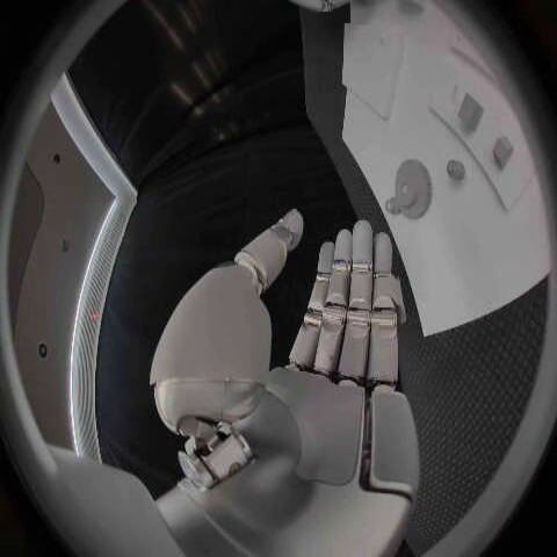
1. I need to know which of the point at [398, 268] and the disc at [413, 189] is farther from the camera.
the point at [398, 268]
